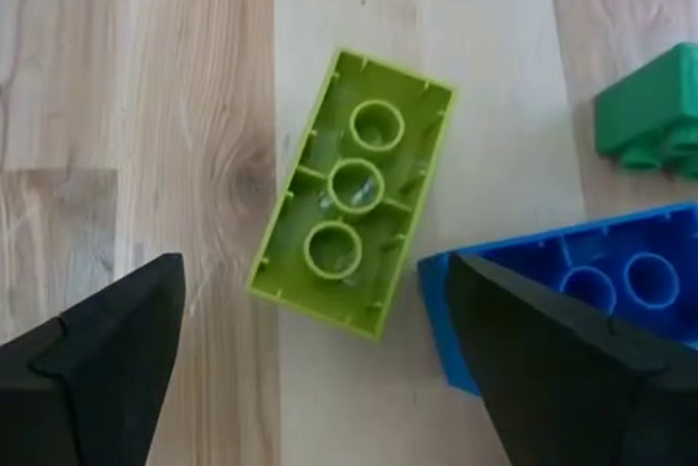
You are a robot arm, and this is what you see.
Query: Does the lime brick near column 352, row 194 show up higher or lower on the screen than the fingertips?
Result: The lime brick near column 352, row 194 is higher in the photo.
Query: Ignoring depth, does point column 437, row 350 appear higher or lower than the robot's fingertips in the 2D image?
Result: In the 2D image, point column 437, row 350 appears lower than the robot's fingertips.
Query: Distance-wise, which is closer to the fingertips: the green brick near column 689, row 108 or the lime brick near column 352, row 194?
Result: It's the lime brick.
